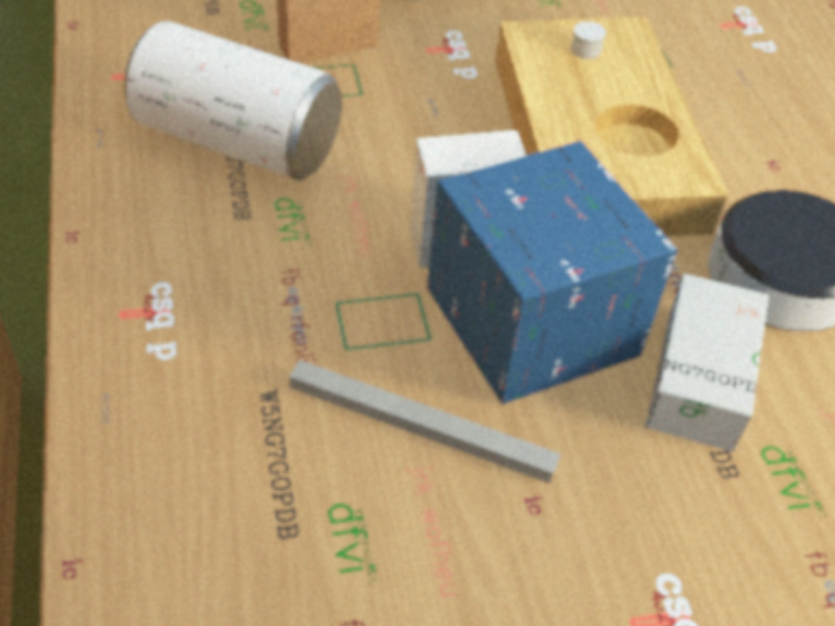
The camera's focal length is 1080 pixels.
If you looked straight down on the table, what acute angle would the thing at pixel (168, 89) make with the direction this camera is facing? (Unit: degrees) 69
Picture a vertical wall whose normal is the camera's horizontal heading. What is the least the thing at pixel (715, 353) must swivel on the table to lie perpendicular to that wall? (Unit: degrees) 13
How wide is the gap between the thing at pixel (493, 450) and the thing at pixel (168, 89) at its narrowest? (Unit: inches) 5.3
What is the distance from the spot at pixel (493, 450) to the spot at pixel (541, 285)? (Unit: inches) 3.4
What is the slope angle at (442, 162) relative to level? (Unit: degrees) 1
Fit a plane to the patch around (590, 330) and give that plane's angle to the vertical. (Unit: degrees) 0
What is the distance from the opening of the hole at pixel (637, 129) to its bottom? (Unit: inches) 0.6
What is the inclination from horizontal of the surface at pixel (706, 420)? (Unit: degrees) 90
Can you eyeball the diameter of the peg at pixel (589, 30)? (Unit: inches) 0.8
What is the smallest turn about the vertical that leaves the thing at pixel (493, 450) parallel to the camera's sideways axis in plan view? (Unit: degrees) 22
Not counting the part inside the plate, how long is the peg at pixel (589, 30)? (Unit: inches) 0.6
